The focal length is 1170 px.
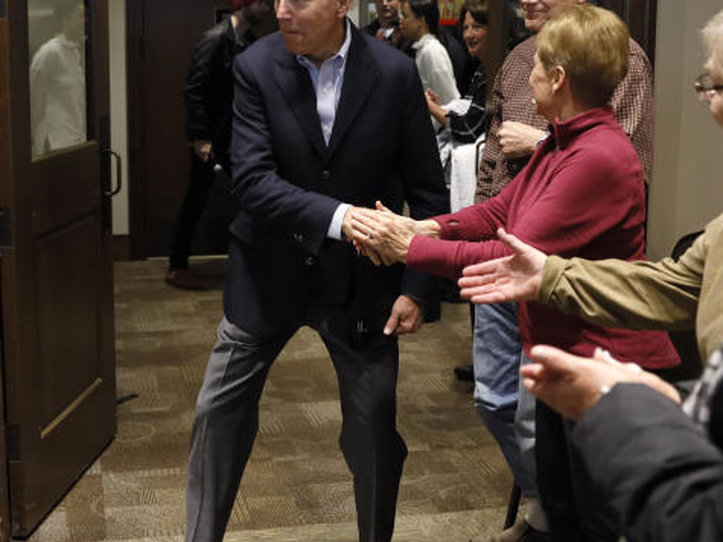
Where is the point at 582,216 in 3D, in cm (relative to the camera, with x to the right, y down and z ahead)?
(42, -11, 228)

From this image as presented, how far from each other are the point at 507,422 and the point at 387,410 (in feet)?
1.05

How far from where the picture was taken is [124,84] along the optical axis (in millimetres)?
6991

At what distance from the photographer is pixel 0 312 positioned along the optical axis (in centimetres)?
310

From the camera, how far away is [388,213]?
2.57m

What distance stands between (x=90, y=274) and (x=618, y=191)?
1947 millimetres

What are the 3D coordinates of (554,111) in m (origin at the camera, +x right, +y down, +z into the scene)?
(0.39, -0.32, 2.39)

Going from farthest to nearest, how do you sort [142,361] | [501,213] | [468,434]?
[142,361], [468,434], [501,213]

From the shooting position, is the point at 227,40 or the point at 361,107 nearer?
the point at 361,107

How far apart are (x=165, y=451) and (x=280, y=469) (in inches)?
16.4

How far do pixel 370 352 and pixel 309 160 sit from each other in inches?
18.7

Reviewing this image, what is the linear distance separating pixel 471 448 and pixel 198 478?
1465mm

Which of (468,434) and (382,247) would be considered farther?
(468,434)

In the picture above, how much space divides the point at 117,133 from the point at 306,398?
3.06 m

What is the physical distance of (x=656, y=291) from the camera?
6.37 feet

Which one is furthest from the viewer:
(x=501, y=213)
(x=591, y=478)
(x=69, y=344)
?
(x=69, y=344)

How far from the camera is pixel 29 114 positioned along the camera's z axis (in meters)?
3.18

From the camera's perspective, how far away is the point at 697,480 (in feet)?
3.56

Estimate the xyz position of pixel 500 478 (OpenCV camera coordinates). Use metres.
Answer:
(0.43, 0.65, 3.75)

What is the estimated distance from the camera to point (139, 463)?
3800 millimetres

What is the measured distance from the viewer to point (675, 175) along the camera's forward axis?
3749mm

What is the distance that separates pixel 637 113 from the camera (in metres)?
2.98

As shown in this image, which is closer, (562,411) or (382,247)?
(562,411)
